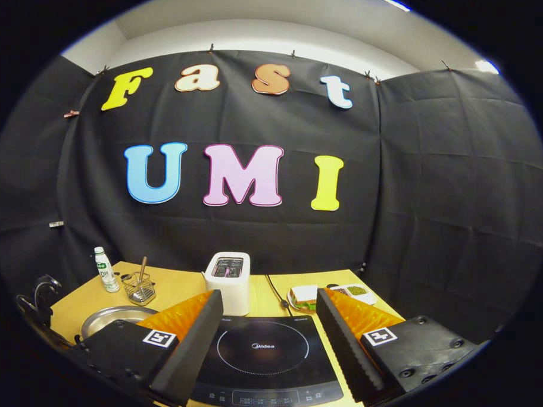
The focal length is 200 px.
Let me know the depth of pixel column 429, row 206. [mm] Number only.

718

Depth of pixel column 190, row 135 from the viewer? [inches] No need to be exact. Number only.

30

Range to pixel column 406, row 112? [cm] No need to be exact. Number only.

82

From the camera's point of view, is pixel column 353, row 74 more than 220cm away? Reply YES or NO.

NO

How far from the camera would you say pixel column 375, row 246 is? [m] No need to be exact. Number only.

1.01

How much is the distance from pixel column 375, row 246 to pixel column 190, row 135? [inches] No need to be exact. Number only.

48

